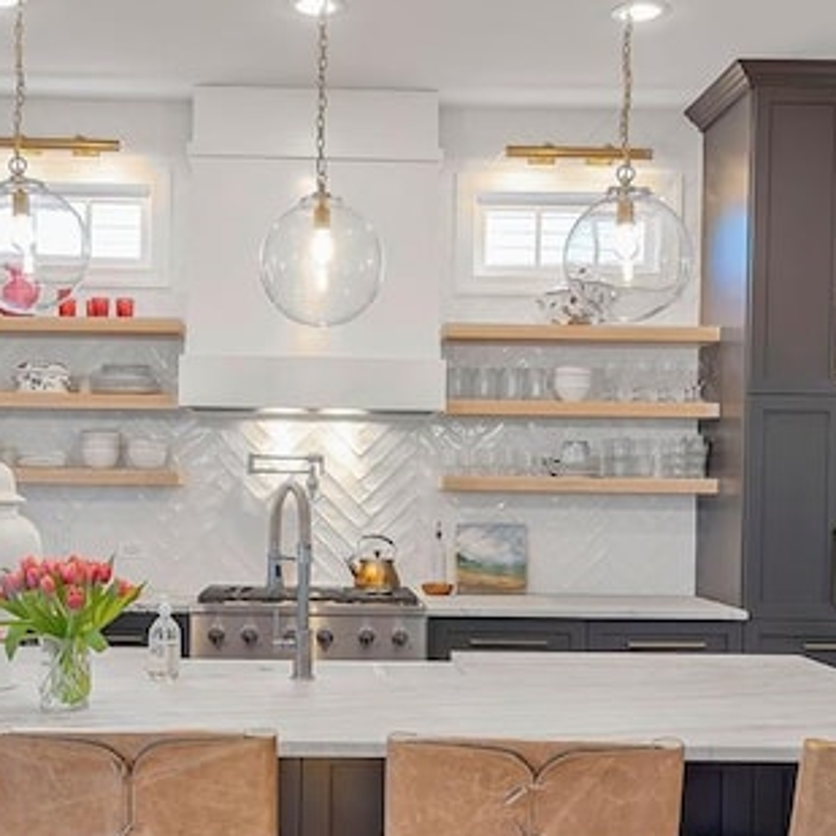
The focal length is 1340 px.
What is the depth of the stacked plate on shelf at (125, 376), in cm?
522.7
